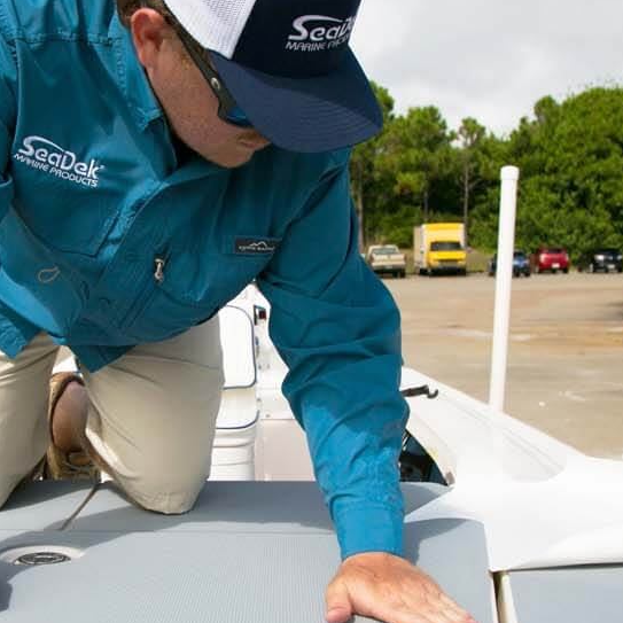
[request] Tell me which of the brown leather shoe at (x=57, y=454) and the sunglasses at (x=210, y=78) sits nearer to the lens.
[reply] The sunglasses is closer to the camera.
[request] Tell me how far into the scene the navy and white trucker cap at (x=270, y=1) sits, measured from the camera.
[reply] Depth: 0.89 meters.
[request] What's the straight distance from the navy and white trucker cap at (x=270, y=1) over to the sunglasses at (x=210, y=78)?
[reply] It comes to 0.11 meters.
